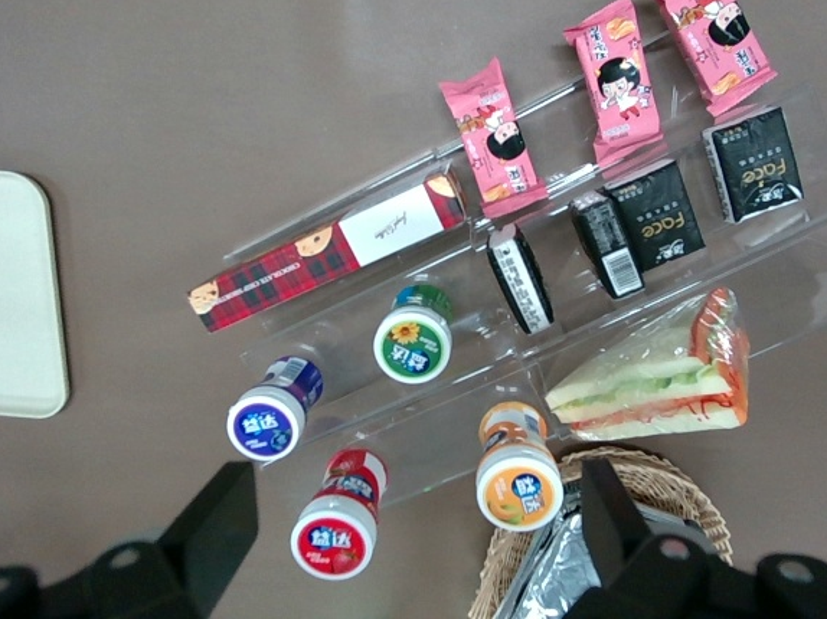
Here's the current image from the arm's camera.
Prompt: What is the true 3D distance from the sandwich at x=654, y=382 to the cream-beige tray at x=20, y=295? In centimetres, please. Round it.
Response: 63 centimetres

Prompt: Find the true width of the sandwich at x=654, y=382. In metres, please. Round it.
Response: 0.07 metres

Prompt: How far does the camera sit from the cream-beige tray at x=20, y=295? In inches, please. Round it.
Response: 23 inches

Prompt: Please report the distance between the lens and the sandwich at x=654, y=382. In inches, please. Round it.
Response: 13 inches

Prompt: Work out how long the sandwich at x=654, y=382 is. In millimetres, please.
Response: 139 millimetres

